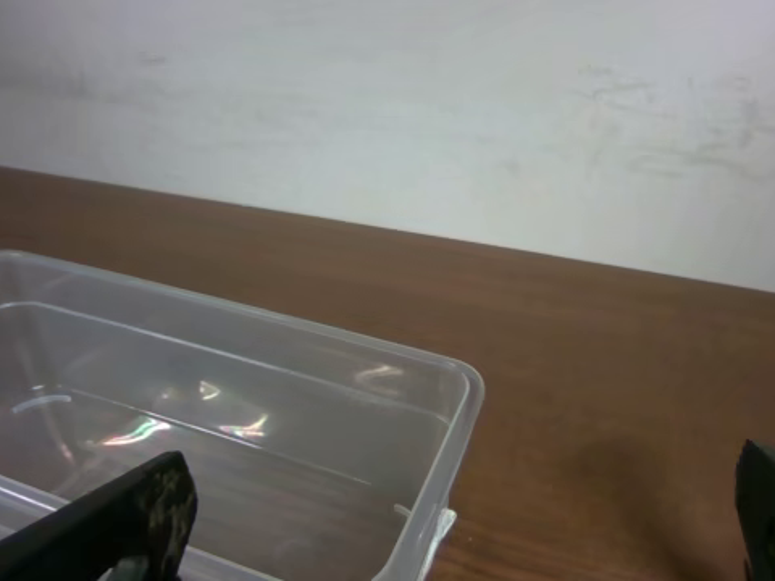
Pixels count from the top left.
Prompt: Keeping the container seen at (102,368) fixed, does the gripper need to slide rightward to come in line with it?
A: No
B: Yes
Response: A

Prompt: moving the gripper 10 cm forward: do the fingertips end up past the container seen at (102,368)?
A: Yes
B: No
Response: B

